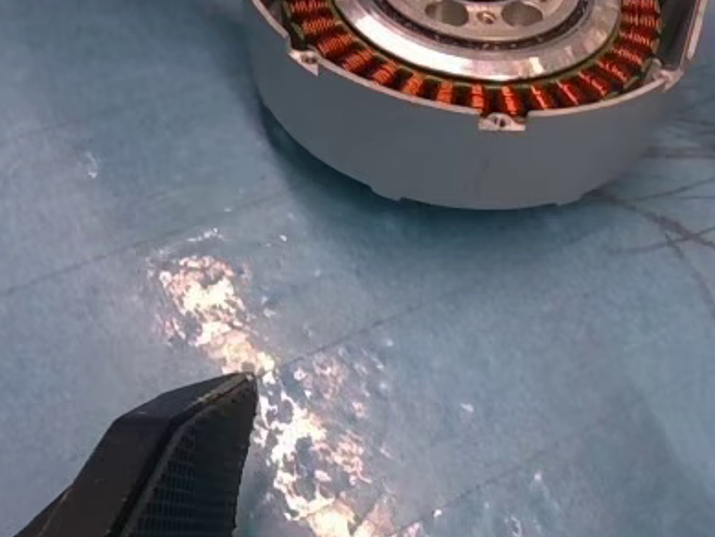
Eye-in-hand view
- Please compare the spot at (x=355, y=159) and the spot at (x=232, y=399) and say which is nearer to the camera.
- the spot at (x=232, y=399)
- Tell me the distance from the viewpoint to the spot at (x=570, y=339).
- approximately 14.0 cm
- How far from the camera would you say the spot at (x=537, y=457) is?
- approximately 12.7 cm
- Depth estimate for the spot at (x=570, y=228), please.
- approximately 15.5 cm
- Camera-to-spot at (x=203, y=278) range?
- approximately 14.6 cm
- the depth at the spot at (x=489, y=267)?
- approximately 14.9 cm
